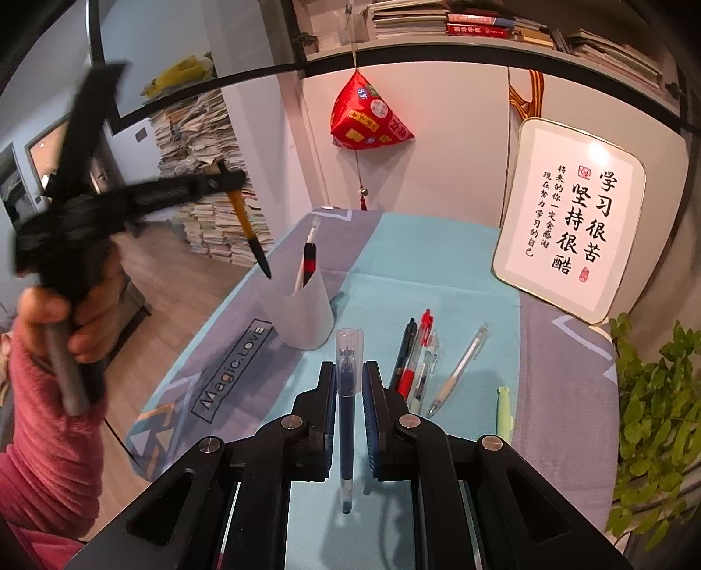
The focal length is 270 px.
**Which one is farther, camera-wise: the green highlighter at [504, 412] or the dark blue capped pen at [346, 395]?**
green highlighter

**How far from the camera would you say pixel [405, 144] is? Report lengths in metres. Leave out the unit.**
0.582

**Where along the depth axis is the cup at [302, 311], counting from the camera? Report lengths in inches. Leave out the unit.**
11.0

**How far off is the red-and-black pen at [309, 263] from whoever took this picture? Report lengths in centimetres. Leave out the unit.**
28.3

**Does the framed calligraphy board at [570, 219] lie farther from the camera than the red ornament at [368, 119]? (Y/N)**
N.

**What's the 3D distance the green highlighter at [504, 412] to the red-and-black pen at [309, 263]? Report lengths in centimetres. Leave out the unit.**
25.4

